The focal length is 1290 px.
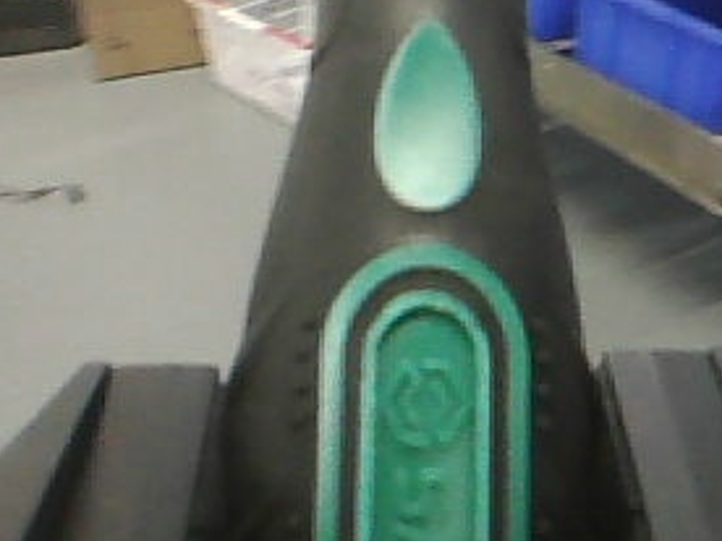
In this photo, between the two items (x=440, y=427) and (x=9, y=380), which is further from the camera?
(x=9, y=380)

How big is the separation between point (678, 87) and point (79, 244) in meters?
1.117

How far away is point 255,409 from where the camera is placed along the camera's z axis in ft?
0.347

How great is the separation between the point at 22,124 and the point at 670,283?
4.738 feet

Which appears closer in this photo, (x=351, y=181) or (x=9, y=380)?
(x=351, y=181)

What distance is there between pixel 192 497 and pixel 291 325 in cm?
1.6

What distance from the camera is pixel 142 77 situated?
9.728ft

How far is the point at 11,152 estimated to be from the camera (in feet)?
8.771

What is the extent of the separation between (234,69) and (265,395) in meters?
2.737

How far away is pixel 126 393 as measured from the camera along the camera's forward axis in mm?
111

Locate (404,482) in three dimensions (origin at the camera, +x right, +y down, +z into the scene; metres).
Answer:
(0.003, 0.016, 0.101)

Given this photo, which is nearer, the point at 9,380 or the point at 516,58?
the point at 516,58

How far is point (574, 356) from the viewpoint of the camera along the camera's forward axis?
0.111 metres

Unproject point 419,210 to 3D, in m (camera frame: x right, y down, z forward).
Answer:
(0.005, -0.005, 0.108)

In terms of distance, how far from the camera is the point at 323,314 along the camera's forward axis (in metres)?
0.105

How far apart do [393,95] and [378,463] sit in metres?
0.032

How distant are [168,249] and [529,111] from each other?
7.301 ft

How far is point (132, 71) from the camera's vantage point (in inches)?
116.86

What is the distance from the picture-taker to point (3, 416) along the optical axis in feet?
6.371

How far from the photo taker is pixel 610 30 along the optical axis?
1922mm

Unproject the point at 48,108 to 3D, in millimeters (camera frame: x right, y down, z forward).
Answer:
(-686, -357, 2854)
